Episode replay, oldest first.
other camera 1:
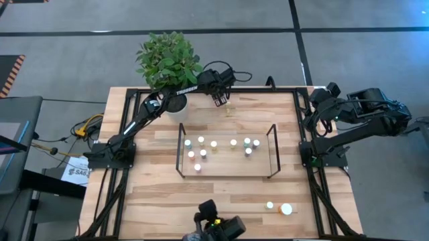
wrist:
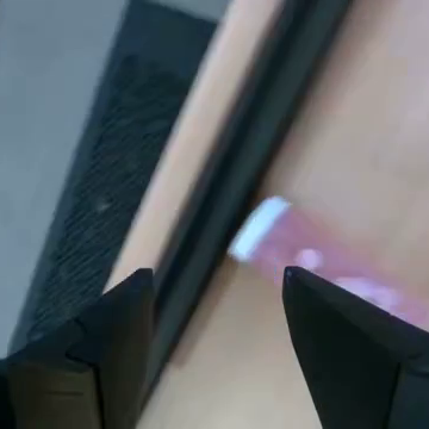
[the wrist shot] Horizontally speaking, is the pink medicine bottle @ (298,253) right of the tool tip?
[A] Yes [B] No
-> [A]
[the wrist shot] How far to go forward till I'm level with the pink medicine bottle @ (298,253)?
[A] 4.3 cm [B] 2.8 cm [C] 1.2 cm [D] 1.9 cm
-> [A]
